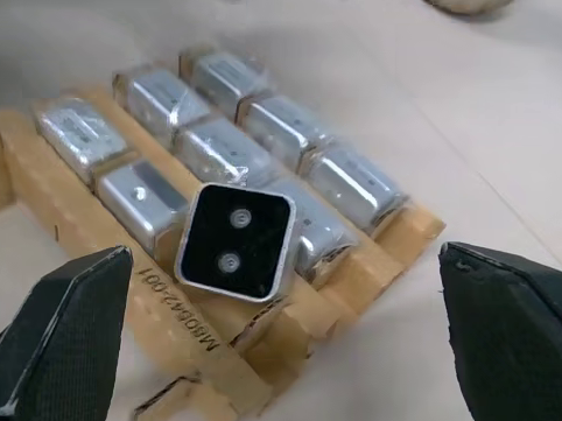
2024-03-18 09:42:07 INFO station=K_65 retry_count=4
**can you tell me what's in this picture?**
a gripper is over a pale surface with a cardboard holder of silver plastic-wrapped blocks, and one block with a black face and two round circles sits near the middle.

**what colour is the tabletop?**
the tabletop is a pale off-white.

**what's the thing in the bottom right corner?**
it's a dark, textured gripper finger.

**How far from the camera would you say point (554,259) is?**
Roughly 29.2 cm.

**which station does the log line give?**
the log line gives the station as K_65.

